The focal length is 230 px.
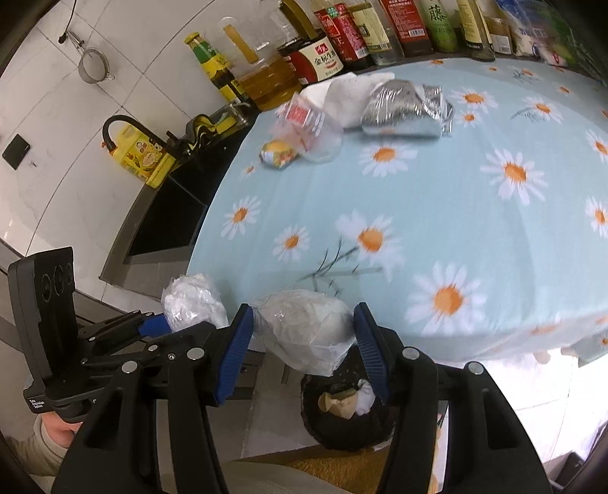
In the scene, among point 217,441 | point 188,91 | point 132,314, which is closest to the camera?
point 132,314

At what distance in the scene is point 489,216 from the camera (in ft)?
0.431

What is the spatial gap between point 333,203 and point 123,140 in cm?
73.5

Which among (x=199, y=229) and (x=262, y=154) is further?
(x=199, y=229)

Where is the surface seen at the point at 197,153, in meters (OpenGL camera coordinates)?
(-0.278, 0.265, -0.544)

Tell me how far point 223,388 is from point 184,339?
87 mm

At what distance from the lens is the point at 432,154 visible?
181 millimetres

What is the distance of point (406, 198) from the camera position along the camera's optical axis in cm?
17.7

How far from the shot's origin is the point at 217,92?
1.656ft

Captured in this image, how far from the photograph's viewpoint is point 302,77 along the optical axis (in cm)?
36.0

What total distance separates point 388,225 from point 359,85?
0.160m

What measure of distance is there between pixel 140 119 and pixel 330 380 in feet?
3.363

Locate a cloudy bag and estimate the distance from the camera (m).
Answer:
(306, 328), 0.099 m

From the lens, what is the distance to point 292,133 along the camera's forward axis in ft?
0.730

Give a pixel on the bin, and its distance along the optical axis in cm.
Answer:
(348, 421), 44.5 cm

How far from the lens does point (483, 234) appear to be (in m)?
0.130

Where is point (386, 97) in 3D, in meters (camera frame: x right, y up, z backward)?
(0.080, 0.146, -0.175)

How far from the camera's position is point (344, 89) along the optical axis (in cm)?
20.9

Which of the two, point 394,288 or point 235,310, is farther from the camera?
point 235,310
